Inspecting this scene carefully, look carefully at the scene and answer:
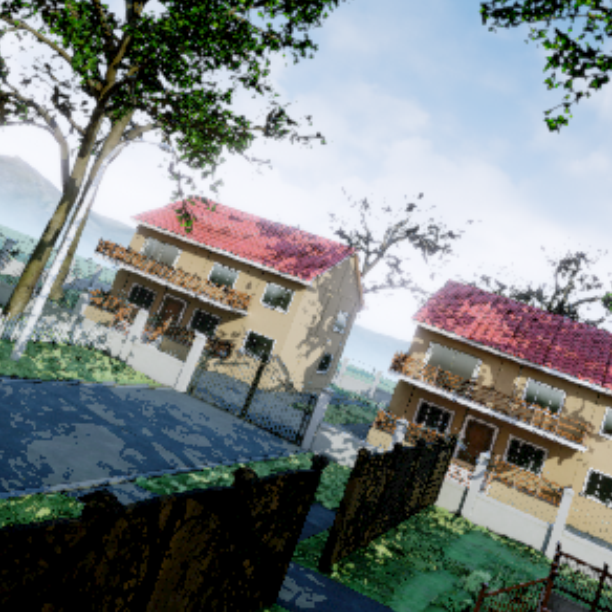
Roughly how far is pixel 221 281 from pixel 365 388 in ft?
65.4

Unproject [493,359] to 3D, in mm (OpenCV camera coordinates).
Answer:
(10071, 2700, 35501)

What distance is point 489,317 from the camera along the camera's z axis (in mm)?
37728

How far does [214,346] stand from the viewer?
39759 mm

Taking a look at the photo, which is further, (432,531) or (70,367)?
(70,367)

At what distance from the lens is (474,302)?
39.2m

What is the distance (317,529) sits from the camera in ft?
59.4

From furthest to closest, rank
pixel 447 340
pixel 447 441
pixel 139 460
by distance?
1. pixel 447 340
2. pixel 447 441
3. pixel 139 460

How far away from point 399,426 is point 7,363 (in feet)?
45.8

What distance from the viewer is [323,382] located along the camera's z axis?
4810cm

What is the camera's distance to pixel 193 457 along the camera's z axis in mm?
21067

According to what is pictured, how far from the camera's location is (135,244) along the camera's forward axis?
4538cm

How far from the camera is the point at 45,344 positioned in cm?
2834

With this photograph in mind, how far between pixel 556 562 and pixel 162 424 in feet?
43.6

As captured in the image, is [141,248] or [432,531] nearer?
[432,531]

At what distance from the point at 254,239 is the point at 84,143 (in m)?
15.5

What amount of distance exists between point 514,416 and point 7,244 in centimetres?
3581

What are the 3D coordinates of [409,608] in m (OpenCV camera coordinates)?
(2.24, 6.11, 14.74)

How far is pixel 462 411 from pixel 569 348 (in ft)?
22.0

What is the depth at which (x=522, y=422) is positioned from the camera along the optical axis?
32.4 m

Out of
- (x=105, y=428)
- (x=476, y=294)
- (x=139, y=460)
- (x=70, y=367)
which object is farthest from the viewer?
(x=476, y=294)

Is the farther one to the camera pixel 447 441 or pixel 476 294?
pixel 476 294

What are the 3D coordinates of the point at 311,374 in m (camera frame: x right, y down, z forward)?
(0.58, 4.21, 45.53)
